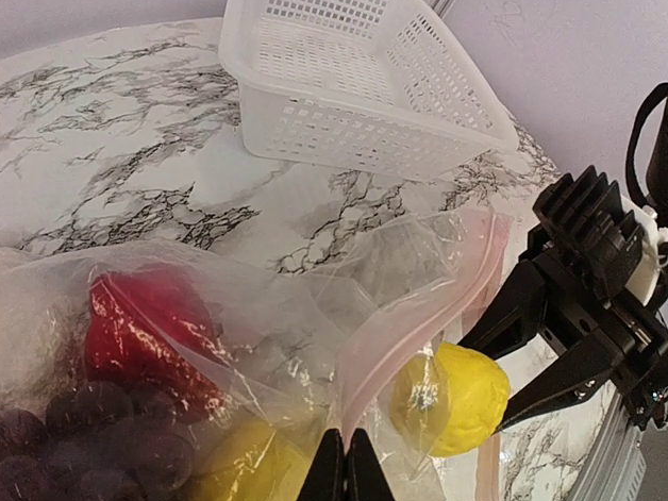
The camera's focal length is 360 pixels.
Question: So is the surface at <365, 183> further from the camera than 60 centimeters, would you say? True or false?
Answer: False.

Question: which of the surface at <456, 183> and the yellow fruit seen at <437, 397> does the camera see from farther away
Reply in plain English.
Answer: The surface at <456, 183> is deeper.

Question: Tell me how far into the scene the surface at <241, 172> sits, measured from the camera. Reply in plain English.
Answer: About 28.8 centimeters from the camera.

